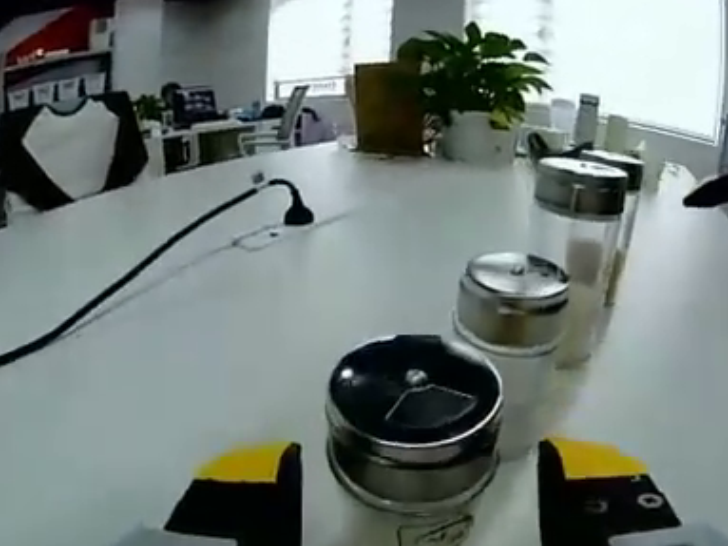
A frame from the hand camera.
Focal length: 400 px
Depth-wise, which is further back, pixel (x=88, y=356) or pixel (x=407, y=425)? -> pixel (x=88, y=356)
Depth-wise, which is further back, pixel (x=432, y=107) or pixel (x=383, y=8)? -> pixel (x=383, y=8)
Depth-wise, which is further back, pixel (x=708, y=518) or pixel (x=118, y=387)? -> pixel (x=118, y=387)
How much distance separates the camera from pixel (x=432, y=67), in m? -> 0.906 m
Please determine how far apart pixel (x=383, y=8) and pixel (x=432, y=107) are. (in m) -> 2.572 m
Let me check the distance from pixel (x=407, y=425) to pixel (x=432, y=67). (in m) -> 1.006 m
